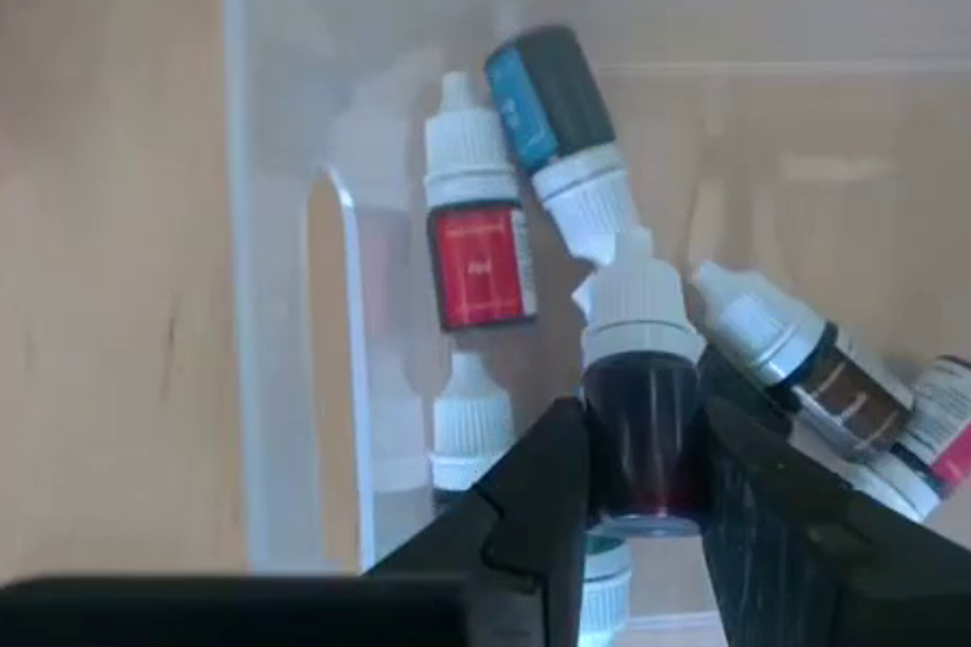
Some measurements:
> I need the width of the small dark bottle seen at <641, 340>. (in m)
I'd say 0.017 m.
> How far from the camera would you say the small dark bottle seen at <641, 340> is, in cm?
That's 10.1 cm.
